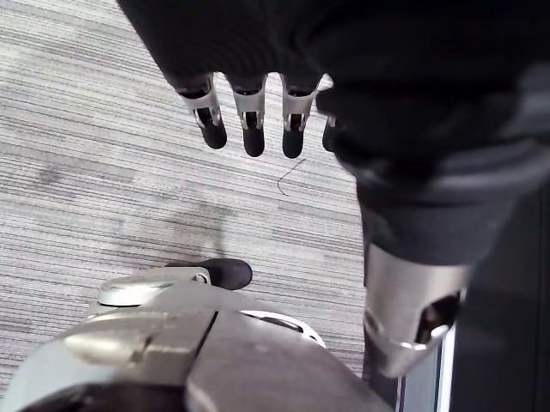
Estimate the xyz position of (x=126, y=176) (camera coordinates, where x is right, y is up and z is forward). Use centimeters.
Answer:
(-31.8, 7.6, 53.3)

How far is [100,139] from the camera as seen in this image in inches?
20.98

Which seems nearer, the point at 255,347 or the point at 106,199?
the point at 255,347

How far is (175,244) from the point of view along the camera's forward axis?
535mm

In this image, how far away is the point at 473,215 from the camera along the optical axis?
0.059 metres

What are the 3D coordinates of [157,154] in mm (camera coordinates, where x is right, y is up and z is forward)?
(-264, 126, 553)

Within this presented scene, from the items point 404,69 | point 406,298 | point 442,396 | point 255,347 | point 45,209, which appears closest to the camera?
point 404,69

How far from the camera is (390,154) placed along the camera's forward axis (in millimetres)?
60

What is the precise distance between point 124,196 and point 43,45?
362 millimetres

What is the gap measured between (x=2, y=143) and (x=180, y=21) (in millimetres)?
668

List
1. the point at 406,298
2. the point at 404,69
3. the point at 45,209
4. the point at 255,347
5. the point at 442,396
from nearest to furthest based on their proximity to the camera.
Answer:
the point at 404,69 → the point at 406,298 → the point at 255,347 → the point at 442,396 → the point at 45,209

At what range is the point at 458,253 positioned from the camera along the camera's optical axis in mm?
66

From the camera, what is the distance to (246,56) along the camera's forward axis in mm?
78

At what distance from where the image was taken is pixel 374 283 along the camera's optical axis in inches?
3.20

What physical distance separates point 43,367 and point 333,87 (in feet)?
0.416

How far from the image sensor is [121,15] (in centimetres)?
58.3

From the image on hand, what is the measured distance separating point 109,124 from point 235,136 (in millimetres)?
256

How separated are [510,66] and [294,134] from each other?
143mm

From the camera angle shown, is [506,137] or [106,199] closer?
[506,137]

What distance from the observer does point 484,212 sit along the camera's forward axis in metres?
0.059

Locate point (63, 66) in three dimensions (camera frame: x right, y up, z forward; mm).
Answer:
(-455, 306, 537)
